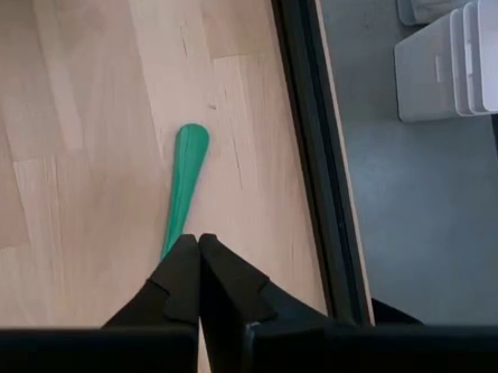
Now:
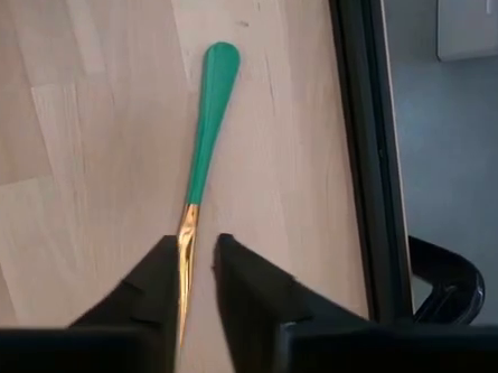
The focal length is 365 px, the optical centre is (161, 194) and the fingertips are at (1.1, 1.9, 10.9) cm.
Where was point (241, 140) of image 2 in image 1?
[211, 212]
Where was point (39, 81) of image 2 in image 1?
[22, 156]
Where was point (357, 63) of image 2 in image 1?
[314, 142]
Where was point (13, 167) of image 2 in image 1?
out of view
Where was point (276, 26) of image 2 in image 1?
[242, 109]
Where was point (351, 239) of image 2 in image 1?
[317, 298]
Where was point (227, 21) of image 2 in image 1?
[197, 105]
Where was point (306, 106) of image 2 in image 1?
[270, 181]
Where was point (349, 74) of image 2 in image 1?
[308, 152]
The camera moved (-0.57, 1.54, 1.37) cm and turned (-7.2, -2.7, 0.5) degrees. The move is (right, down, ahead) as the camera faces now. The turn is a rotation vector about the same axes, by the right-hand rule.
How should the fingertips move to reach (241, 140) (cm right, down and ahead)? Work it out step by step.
Match in image 1: (211, 212)
Lens distortion: small
Corrected for the turn = (211, 212) rotated by (7.2, 2.7, -0.5) degrees = (229, 166)
Disparity in y = 166 - 140 = 26 px
Pixels from centre = 166 - 194 = -28 px
Depth = (focal length * move down - pixels from centre * move ahead) / disparity = (365 * 1.54 - (-28) * 1.37) / 26 = (562.1 - (-38.36)) / 26 = 600.46 / 26 = 23.1 cm
Right of the camera = (x - centre x) * depth / focal length = (241 - 161) * 23.1 / 365 = 5.1 cm
Down from the camera = (y - centre y) * depth / focal length = (140 - 194) * 23.1 / 365 = -3.4 cm
Offset = (right, down, depth) - fingertips = (5.1, -3.4, 23.1) - (1.1, 1.9, 10.9) = (4.0, -5.3, 12.2) cm
Between the fingers? no
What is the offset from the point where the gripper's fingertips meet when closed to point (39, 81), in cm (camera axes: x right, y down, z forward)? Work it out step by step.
Match in image 1: (22, 156)
Lens distortion: small
Corrected for the turn = (22, 156) rotated by (7.2, 2.7, -0.5) degrees = (38, 111)
Disparity in y = 111 - 81 = 30 px
Pixels from centre = 111 - 194 = -83 px
Depth = (focal length * move down - pixels from centre * move ahead) / disparity = (365 * 1.54 - (-83) * 1.37) / 30 = (562.1 - (-113.71)) / 30 = 675.81 / 30 = 22.5 cm
Right of the camera = (x - centre x) * depth / focal length = (39 - 161) * 22.5 / 365 = -7.5 cm
Down from the camera = (y - centre y) * depth / focal length = (81 - 194) * 22.5 / 365 = -7.0 cm
Offset = (right, down, depth) - fingertips = (-7.5, -7.0, 22.5) - (1.1, 1.9, 10.9) = (-8.6, -8.9, 11.6) cm
Between the fingers? no
